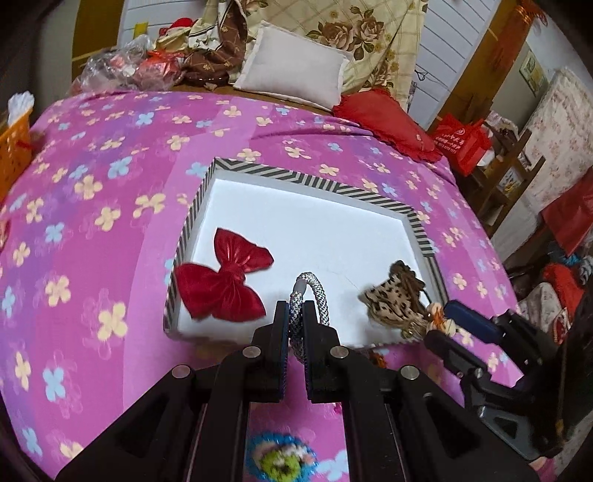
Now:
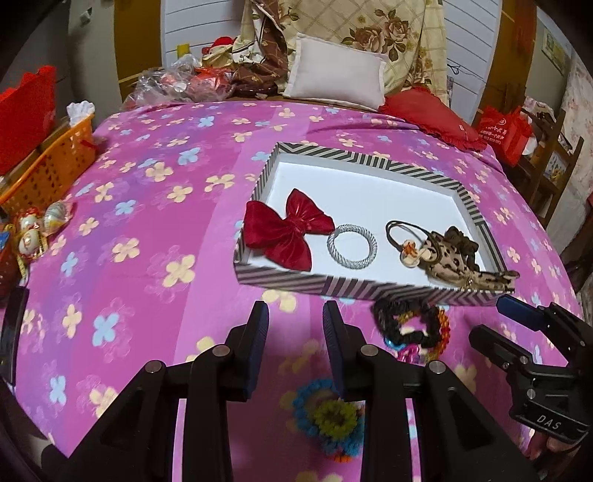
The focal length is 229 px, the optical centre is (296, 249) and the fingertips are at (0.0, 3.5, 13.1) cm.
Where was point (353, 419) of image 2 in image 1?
[297, 468]
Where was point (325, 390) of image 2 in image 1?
[268, 442]
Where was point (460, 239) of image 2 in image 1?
[406, 275]
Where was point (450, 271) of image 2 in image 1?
[394, 315]
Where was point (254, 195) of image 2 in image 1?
[183, 235]
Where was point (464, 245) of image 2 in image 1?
[410, 283]
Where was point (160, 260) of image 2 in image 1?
[91, 307]
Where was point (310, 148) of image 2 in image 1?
[250, 166]
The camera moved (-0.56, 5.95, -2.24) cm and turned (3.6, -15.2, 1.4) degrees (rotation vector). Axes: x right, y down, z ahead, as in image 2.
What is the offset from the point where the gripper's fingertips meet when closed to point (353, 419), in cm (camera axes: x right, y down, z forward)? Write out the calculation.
In image 1: (297, 468)
Lens distortion: too large to triangulate
Estimated depth ≈ 12.3 cm
Right of the camera ≈ 4.0 cm
Down from the camera ≈ 11.8 cm
Offset = (right, down, depth) - fingertips = (4.0, 11.8, 12.3) - (0.0, 3.5, 13.1) = (4.0, 8.3, -0.8) cm
Would closing now pinch that exact spot? no
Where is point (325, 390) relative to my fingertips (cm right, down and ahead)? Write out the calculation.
In image 1: (268, 442)
Lens distortion: too large to triangulate
Estimated depth ≈ 15.2 cm
Right of the camera ≈ 2.3 cm
Down from the camera ≈ 11.0 cm
Offset = (right, down, depth) - fingertips = (2.3, 11.0, 15.2) - (0.0, 3.5, 13.1) = (2.3, 7.5, 2.1) cm
Would closing now pinch that exact spot? no
